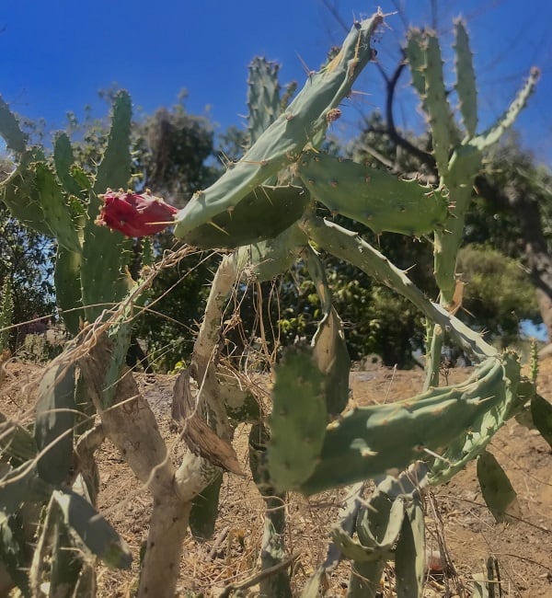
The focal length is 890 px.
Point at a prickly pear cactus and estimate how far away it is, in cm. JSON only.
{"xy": [373, 195], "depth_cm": 107.5}
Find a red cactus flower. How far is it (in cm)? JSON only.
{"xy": [134, 212], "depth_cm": 104.1}
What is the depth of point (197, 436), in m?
1.143
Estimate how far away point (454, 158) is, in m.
1.426
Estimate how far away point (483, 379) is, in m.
1.080
